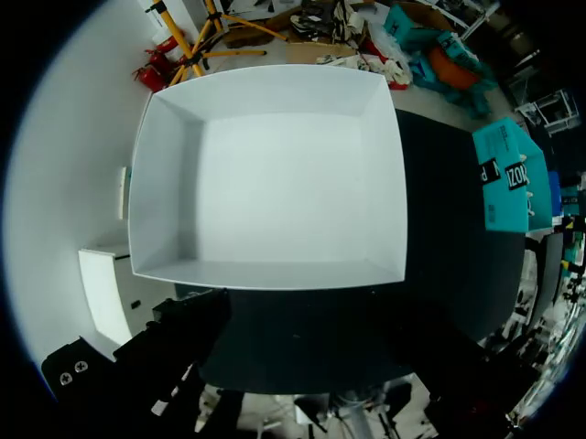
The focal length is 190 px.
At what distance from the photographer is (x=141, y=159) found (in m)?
0.22

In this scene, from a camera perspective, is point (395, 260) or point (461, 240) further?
point (461, 240)

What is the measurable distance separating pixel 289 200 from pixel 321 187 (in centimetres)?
6.3

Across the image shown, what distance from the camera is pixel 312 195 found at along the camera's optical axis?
34.3 centimetres

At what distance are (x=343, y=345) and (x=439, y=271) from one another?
0.27 m

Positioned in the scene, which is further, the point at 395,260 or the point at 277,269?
the point at 277,269

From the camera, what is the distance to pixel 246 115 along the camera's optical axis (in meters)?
0.34

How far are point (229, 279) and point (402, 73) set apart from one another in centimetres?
170.3

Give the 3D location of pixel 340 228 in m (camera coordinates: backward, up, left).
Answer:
(-0.345, -0.006, -0.075)

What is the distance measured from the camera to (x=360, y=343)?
35.0cm

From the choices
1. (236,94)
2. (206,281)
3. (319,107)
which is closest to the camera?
(206,281)

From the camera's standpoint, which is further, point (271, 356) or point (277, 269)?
point (271, 356)

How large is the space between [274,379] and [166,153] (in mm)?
538

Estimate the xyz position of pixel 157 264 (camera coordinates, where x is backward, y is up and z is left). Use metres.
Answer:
(-0.270, -0.071, 0.247)

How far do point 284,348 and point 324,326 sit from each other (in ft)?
0.33

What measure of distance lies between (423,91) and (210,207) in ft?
6.02

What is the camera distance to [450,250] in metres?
0.35

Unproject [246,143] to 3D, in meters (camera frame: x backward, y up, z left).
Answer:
(-0.340, 0.157, 0.099)

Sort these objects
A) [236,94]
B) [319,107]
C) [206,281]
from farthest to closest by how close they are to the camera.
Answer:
1. [319,107]
2. [236,94]
3. [206,281]

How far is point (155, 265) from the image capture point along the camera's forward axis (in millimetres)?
262

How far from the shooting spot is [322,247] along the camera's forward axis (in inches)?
13.59

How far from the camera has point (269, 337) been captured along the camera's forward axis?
0.35 metres

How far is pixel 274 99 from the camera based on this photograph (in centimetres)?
29.1
